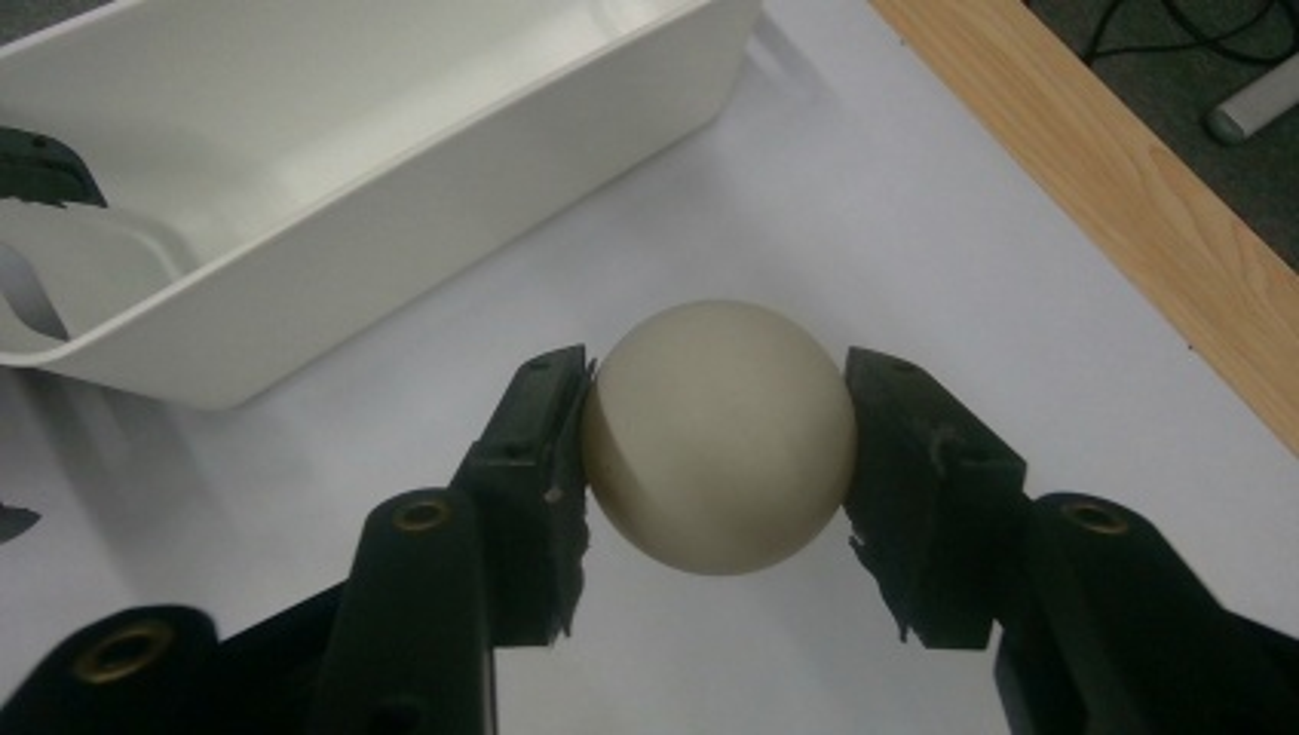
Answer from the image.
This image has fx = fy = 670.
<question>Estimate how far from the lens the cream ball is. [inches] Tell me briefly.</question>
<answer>3.4 inches or so.</answer>
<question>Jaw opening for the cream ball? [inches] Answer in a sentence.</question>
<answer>I'd put it at 1.5 inches.</answer>
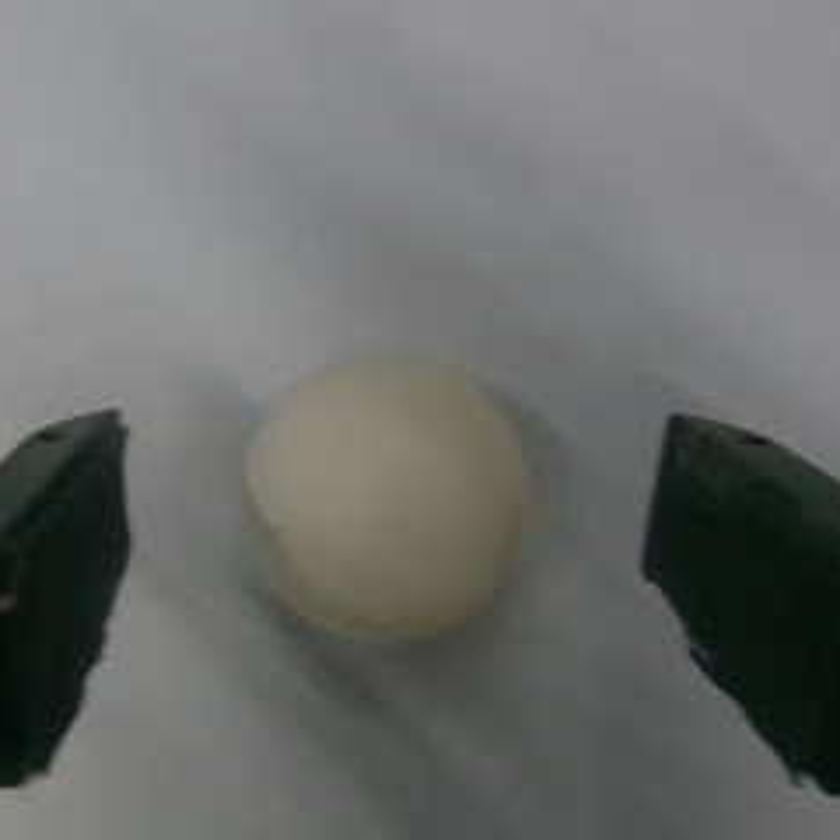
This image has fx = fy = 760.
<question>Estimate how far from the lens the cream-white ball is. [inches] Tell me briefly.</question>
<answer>3.7 inches or so.</answer>
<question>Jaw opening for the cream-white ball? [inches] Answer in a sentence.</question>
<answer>I'd put it at 1.4 inches.</answer>
